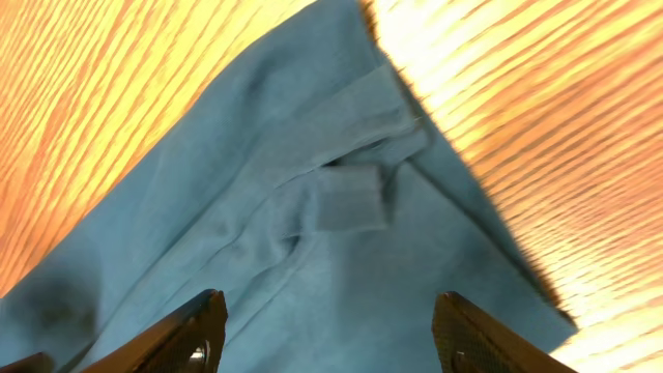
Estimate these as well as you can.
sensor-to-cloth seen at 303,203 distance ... 6.8 in
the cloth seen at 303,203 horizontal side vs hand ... left
